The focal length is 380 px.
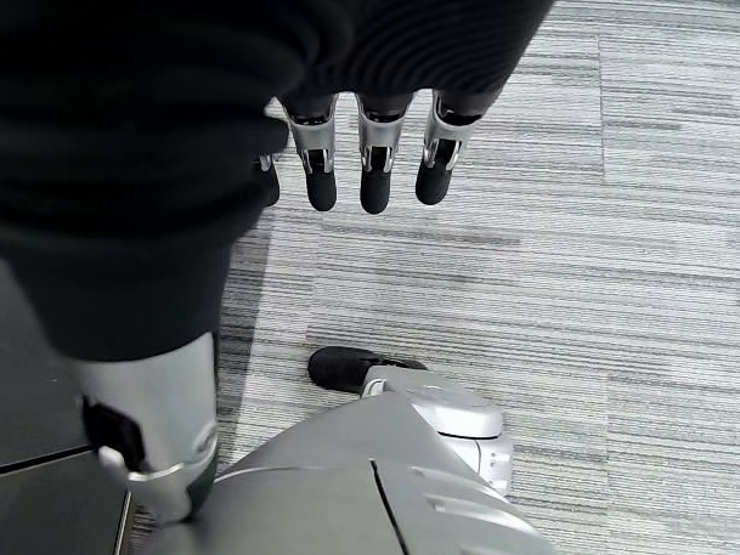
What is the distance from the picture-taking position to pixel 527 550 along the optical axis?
3.94 inches

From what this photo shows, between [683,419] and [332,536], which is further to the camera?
[683,419]

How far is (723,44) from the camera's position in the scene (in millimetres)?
700

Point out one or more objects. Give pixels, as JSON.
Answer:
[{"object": "striped grey floor", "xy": [610, 228]}]

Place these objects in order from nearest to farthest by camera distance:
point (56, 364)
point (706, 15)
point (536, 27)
point (536, 27), point (56, 364), point (706, 15)

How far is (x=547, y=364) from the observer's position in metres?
0.576

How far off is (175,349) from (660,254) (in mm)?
728

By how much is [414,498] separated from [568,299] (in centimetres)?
56.1

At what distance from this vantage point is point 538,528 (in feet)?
1.713

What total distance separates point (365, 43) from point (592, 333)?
2.043 feet

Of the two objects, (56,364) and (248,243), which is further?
(248,243)

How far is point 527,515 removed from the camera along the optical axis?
0.526 meters

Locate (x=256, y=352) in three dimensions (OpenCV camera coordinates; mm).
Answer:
(-179, 119, 591)

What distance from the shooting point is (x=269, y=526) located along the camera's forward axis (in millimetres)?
87

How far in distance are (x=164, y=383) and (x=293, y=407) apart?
54.3cm

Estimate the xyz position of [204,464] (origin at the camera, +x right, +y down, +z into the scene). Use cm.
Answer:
(-3.7, 4.1, 8.1)

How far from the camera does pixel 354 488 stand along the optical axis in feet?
0.372

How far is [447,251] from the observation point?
24.52 inches
